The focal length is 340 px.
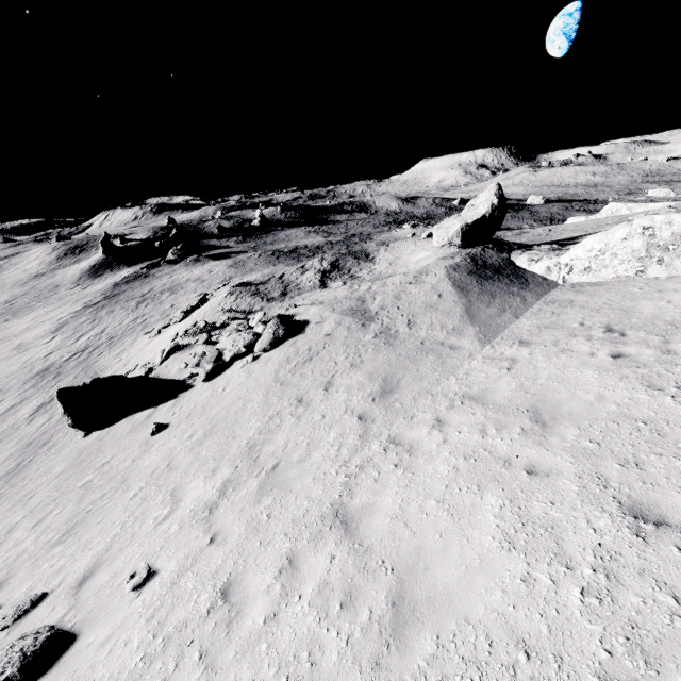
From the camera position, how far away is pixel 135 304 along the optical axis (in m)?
38.3

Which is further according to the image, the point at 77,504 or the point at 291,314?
the point at 291,314

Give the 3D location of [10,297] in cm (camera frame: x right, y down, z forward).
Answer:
(-5543, -723, 5712)

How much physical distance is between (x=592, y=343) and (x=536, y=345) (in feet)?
4.17

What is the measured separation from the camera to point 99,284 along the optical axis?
5291cm

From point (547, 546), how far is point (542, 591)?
22.9 inches

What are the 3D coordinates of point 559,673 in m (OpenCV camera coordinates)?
(2.03, 3.09, 3.16)

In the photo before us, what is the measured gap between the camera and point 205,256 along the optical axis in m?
55.3

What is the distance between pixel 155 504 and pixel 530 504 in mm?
8615

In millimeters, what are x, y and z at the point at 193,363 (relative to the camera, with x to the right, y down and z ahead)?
(-7101, 1102, 16406)

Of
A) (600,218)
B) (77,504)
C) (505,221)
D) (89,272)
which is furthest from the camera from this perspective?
(505,221)

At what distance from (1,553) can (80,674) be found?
668 centimetres

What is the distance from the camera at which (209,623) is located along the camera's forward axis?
5.16m

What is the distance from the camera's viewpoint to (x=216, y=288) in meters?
28.0

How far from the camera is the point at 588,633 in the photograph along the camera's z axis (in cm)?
333

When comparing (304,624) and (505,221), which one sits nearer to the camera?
(304,624)

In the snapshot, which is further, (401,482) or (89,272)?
(89,272)

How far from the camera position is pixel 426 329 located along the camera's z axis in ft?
40.2

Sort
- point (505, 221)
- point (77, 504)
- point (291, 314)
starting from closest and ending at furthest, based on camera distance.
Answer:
point (77, 504) < point (291, 314) < point (505, 221)

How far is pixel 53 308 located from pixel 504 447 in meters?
58.3

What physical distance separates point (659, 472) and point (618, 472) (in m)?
0.44

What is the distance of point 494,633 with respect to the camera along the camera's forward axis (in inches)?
143

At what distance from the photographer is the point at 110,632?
18.7 feet
